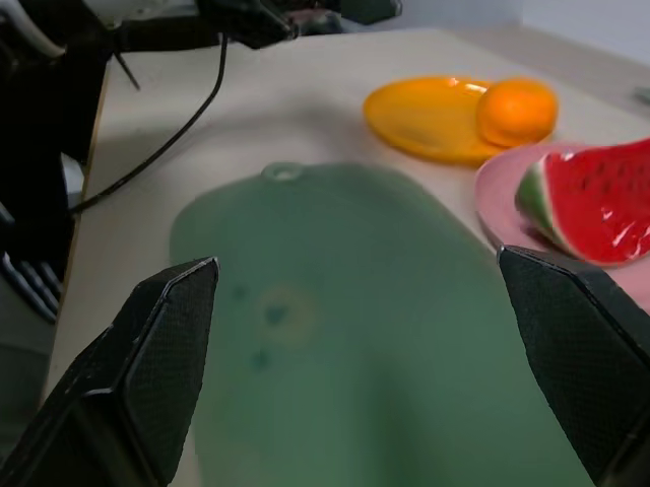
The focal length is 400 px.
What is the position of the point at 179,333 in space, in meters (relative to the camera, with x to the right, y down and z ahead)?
(-0.026, 0.017, 0.074)

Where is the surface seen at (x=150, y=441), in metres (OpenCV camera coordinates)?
(-0.027, 0.031, 0.062)

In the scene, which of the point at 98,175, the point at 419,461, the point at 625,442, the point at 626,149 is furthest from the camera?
the point at 98,175

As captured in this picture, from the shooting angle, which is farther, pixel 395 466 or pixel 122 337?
pixel 395 466

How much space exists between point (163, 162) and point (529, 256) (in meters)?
0.36

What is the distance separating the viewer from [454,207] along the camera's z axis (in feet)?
1.04

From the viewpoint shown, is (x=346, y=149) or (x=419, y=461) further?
(x=346, y=149)

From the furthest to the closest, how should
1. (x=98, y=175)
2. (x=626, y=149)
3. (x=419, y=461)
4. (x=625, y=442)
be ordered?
1. (x=98, y=175)
2. (x=626, y=149)
3. (x=419, y=461)
4. (x=625, y=442)

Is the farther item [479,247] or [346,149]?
[346,149]

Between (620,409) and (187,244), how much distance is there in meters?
0.27

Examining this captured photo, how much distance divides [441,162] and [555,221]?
13.5 centimetres

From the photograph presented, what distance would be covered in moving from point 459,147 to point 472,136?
0.03 m

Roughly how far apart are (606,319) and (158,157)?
39.5 cm

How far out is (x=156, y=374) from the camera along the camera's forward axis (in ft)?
0.21

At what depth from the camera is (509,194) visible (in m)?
0.33

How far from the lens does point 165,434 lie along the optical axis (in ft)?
0.22

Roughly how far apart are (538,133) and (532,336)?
1.191ft

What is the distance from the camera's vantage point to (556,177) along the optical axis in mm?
264

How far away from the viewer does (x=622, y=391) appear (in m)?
0.06

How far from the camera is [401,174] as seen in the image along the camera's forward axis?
0.36m

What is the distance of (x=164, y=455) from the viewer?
0.216 ft

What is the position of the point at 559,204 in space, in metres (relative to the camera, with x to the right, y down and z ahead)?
(0.157, -0.025, 0.264)

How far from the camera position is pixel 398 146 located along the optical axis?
39.2 cm
